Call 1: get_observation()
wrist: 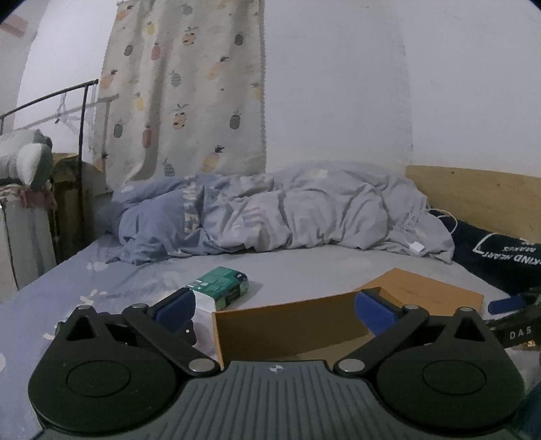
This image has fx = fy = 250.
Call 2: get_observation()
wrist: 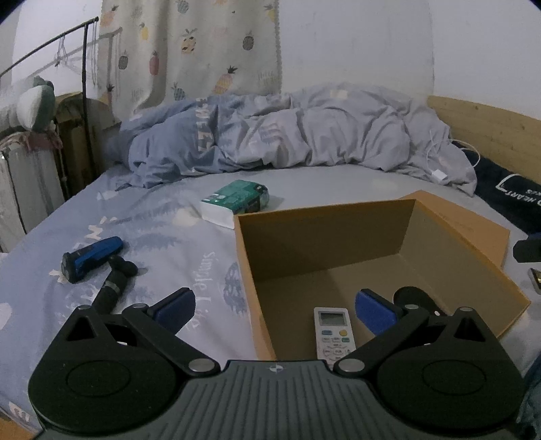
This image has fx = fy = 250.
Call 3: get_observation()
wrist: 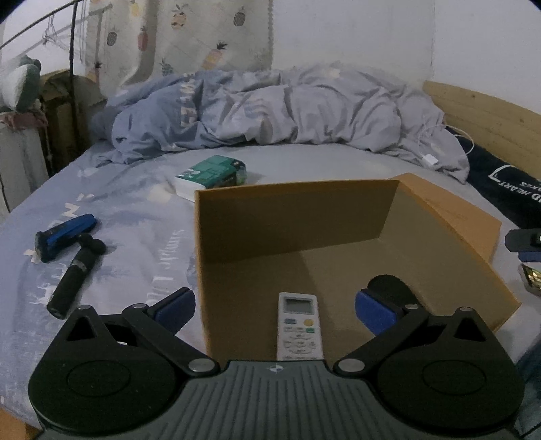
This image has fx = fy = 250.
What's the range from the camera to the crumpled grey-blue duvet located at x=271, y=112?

Close to 79.3 cm.

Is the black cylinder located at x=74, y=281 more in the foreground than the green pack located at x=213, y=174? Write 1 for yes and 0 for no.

1

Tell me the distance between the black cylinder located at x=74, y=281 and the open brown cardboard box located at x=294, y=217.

Estimated: 32.4 cm.

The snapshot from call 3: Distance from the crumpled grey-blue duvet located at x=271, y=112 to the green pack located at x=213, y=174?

~44.3 cm

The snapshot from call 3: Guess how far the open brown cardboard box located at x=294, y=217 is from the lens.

Looks like 32.4 cm.

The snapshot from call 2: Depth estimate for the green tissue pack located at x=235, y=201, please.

About 50.4 cm from the camera.

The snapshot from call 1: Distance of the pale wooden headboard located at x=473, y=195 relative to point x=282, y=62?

Around 130.8 cm.

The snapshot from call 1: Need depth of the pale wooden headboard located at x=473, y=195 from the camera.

Somewhere near 97.3 cm.

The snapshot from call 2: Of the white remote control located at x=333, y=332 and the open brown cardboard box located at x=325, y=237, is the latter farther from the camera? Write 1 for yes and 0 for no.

1

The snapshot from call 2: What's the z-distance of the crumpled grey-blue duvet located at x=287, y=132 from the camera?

That's 85.9 cm.

